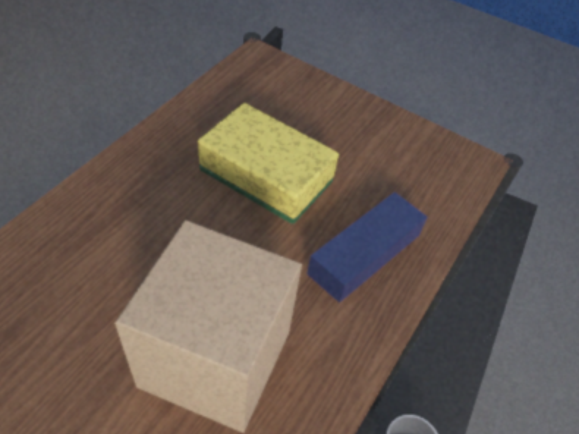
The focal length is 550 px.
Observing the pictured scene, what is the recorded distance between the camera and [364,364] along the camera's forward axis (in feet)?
1.10

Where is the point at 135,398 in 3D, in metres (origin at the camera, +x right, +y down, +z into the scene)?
(-0.088, 0.104, 0.309)

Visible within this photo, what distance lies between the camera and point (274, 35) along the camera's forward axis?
1.24 metres

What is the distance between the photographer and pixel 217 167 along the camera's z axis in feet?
1.35

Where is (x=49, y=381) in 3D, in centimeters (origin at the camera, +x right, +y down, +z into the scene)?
(-13.8, 9.5, 31.0)

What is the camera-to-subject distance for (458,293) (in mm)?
1057

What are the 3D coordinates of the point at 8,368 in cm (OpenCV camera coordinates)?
(-16.2, 8.8, 31.3)

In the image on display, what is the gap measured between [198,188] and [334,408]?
192 millimetres

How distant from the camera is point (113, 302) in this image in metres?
0.35

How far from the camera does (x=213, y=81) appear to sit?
500mm

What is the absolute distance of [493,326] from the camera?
1017 millimetres

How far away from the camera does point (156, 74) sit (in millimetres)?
2809

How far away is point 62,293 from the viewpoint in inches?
13.70
